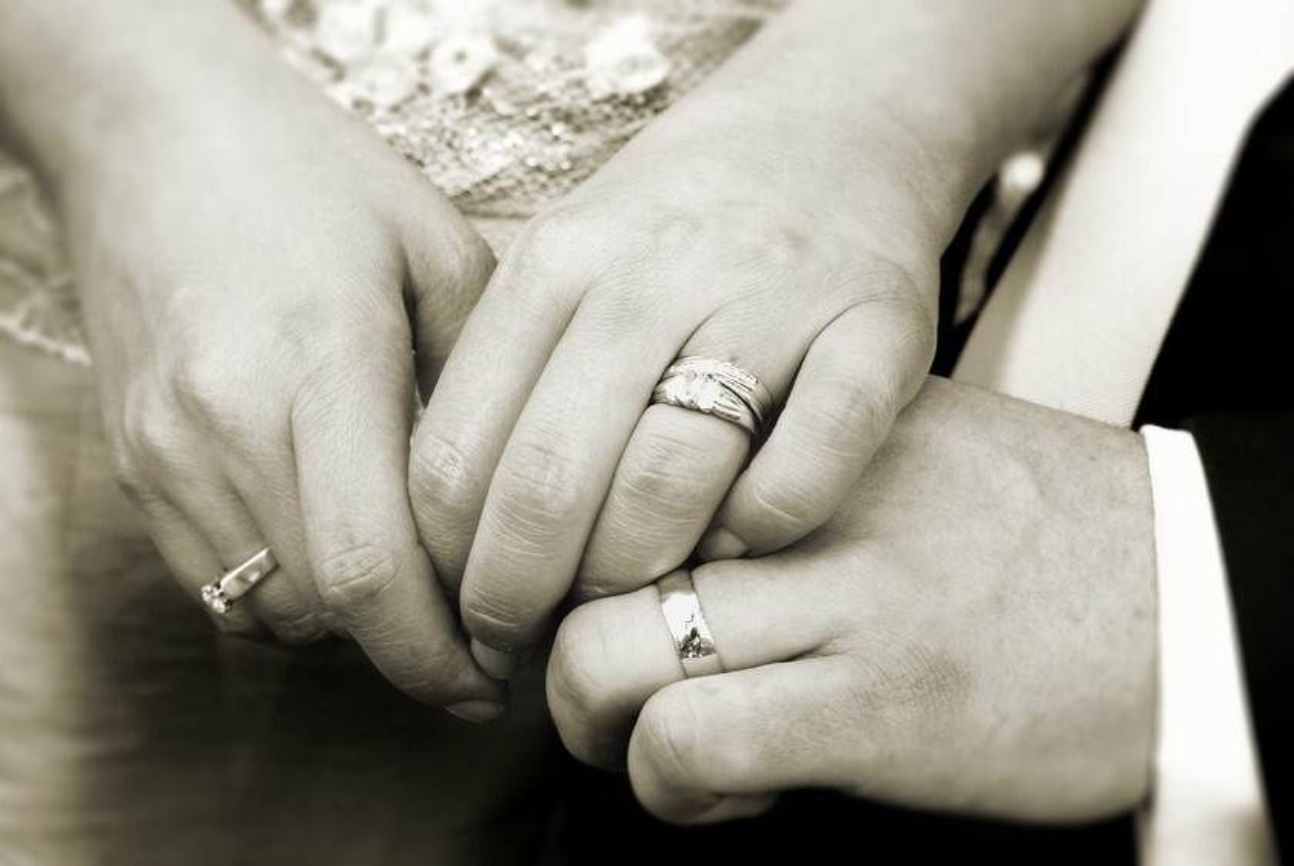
1. Quick one: the spot at pixel column 210, row 204 or the spot at pixel column 917, row 709, which is farther out from the camera?
A: the spot at pixel column 917, row 709 B: the spot at pixel column 210, row 204
B: the spot at pixel column 210, row 204
2. What's the 3D distance the spot at pixel column 917, row 709 to the diamond engagement ring located at column 715, row 392?
A: 1.9 inches B: 2.7 inches C: 3.9 inches
B: 2.7 inches
3. How do the diamond engagement ring located at column 715, row 392 and the spot at pixel column 1046, row 50 compare, which is closer to the camera?
A: the diamond engagement ring located at column 715, row 392 B: the spot at pixel column 1046, row 50
A: the diamond engagement ring located at column 715, row 392
4. What's the camera's distance to the spot at pixel column 815, row 708?
A: 14.5 inches B: 9.4 inches
B: 9.4 inches
5. Distance of the spot at pixel column 815, row 708 relative to the spot at pixel column 1046, row 50?
A: 7.2 inches B: 14.6 inches
A: 7.2 inches
